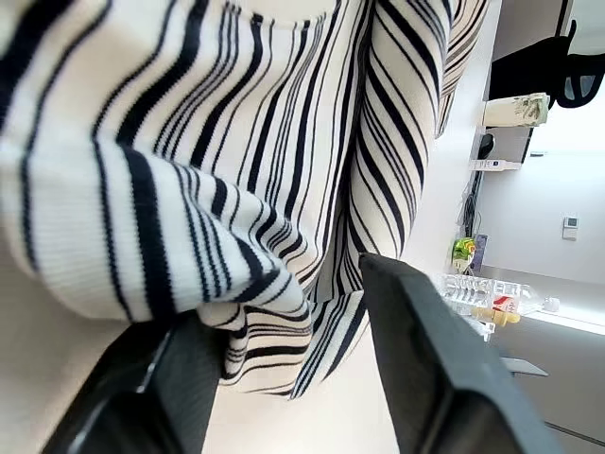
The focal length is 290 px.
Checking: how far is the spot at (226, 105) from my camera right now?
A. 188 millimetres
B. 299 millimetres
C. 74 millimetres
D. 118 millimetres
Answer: C.
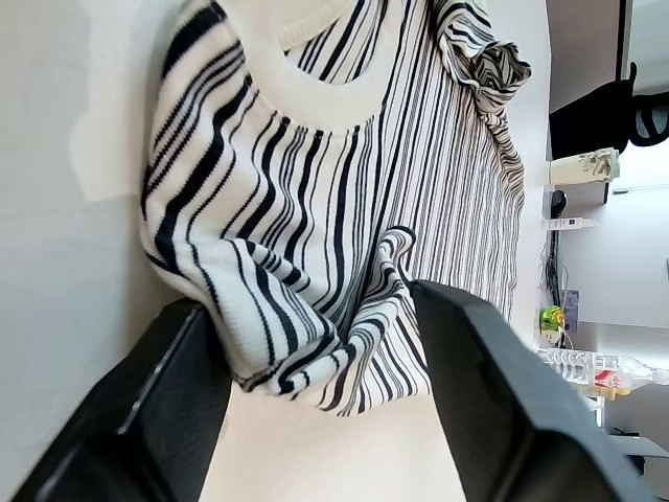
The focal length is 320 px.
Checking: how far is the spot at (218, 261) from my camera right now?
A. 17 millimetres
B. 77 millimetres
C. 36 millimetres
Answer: B.
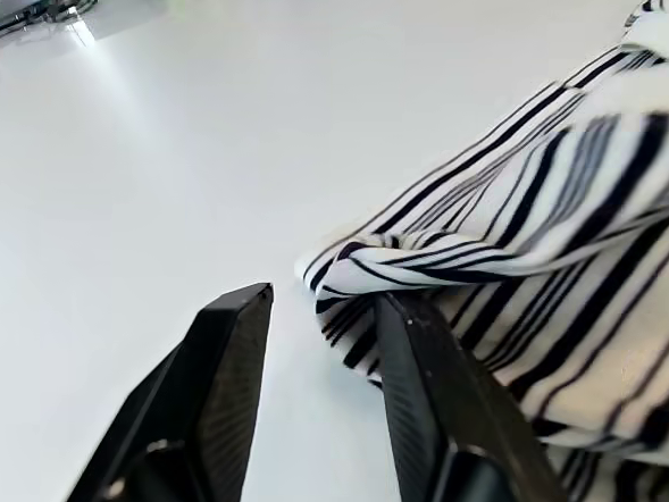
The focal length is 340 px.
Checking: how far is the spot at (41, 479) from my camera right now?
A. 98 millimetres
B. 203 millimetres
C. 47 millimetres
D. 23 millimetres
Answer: A.
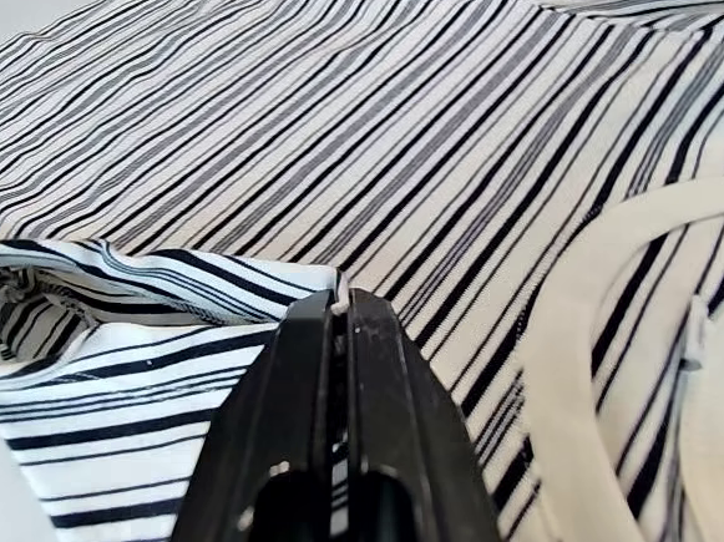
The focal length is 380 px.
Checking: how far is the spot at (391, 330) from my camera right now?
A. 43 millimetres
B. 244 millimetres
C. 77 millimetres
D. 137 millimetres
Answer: C.
